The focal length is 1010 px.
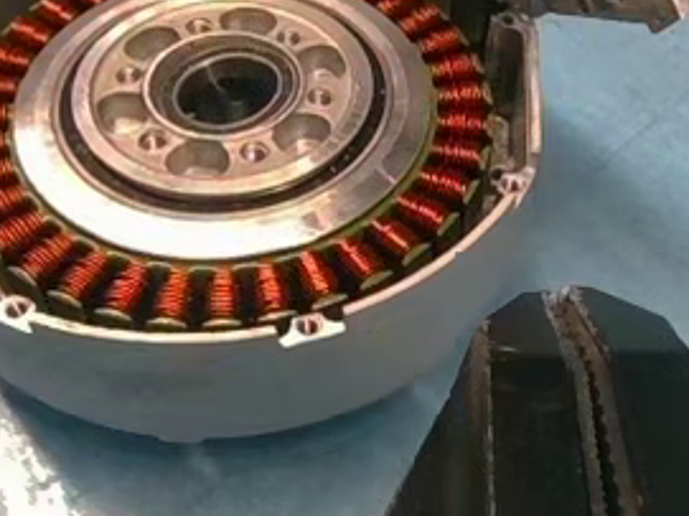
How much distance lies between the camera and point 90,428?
0.153m

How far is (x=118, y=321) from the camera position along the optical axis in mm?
133

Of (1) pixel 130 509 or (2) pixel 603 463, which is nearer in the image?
(2) pixel 603 463

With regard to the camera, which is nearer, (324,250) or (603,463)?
(603,463)

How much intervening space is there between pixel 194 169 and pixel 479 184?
0.138 ft

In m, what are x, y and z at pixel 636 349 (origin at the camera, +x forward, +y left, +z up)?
(0.082, -0.024, -0.008)

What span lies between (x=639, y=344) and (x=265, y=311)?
0.062m

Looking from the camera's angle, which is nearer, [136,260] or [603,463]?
[603,463]

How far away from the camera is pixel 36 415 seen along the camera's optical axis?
0.155m

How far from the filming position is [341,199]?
0.142m

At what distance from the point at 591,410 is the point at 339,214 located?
6.9 cm

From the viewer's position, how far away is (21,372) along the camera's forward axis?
0.136m

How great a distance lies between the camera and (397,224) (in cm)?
14.0

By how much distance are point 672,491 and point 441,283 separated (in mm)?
64

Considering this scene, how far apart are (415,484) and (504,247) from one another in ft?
0.220

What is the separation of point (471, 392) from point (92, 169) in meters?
0.084

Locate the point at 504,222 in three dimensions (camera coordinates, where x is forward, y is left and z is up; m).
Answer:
(0.133, -0.022, 0.005)

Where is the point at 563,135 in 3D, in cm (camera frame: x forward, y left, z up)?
(18.6, -4.1, 2.3)

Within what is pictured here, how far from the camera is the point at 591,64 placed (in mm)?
197

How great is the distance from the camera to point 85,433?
15.3 cm

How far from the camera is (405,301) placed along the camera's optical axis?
4.97 inches
